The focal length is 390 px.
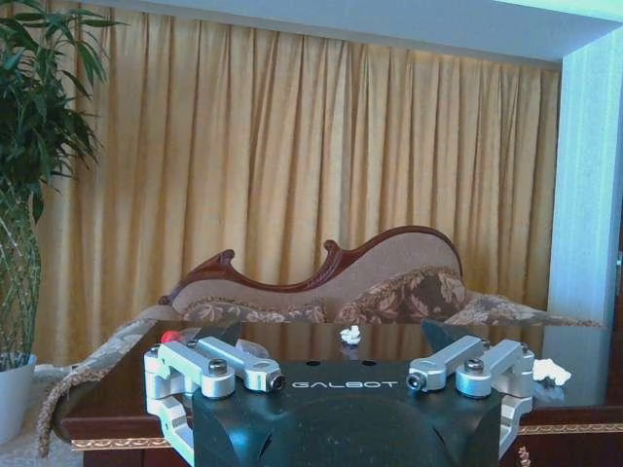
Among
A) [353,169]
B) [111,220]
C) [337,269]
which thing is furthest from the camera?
[353,169]

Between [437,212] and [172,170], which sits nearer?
[172,170]

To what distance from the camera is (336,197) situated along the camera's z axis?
265.3 centimetres

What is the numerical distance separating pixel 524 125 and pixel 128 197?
2.940 m

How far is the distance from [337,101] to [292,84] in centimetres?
33.0

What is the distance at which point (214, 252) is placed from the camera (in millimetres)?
2575

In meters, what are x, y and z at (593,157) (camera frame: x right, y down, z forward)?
(1.669, -0.484, 2.266)

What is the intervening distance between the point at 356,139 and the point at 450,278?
1243 mm

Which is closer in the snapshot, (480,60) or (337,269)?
(337,269)

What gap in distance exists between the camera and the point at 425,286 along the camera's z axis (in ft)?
6.439

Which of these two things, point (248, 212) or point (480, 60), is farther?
point (480, 60)

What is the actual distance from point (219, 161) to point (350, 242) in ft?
3.463

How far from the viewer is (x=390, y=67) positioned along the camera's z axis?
9.076 feet

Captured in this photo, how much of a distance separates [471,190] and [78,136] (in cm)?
259.6

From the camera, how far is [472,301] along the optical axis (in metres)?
1.993

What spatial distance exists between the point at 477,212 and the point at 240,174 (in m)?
1.797

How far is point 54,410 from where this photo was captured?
107.8 centimetres

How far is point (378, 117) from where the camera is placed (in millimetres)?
2742

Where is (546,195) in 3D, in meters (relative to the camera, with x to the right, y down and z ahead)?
(1.834, -0.340, 2.994)

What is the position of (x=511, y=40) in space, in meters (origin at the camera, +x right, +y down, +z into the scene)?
(1.249, -1.247, 2.396)

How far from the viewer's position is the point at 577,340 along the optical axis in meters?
0.908

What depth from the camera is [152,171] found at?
248.3 centimetres

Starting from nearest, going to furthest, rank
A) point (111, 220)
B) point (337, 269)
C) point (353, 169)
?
point (337, 269) < point (111, 220) < point (353, 169)
